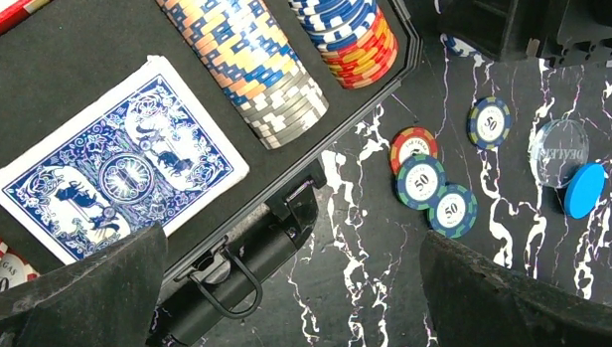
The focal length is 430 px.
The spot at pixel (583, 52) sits 231 mm from the camera.
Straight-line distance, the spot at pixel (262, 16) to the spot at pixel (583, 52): 172 mm.
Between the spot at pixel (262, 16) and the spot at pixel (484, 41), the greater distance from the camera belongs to the spot at pixel (484, 41).
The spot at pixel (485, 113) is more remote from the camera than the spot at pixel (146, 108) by 144 mm.
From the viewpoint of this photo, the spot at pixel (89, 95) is 181 mm away.
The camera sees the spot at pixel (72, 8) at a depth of 174 mm.
